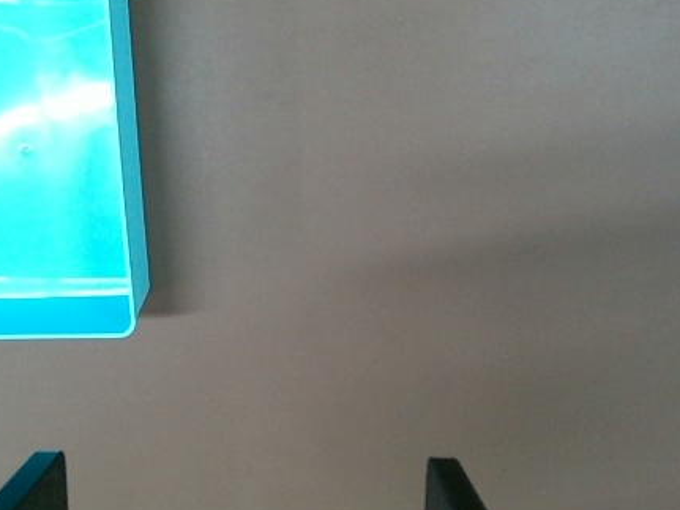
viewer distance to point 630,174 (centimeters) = 63
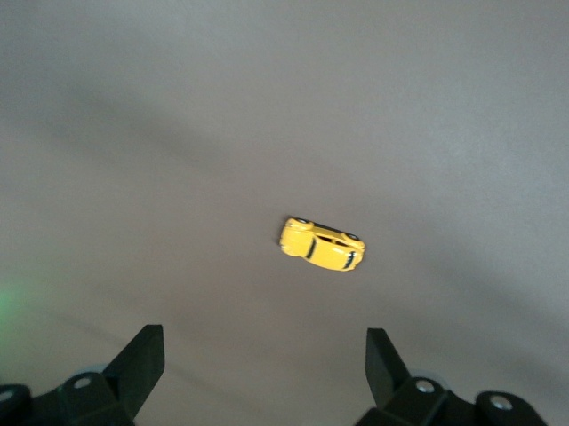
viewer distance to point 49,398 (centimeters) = 11
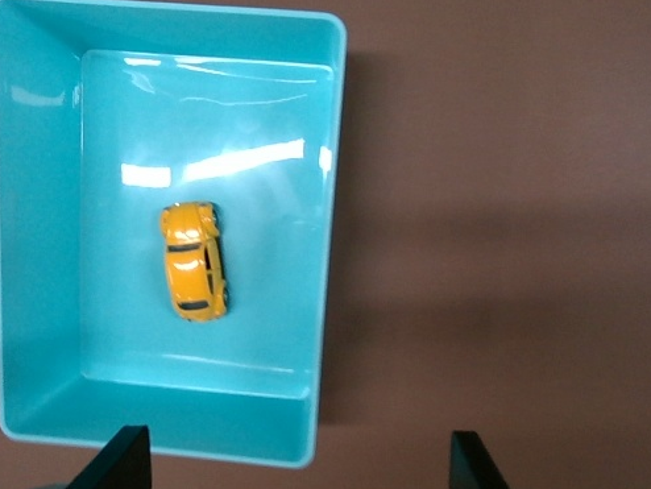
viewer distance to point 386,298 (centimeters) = 46
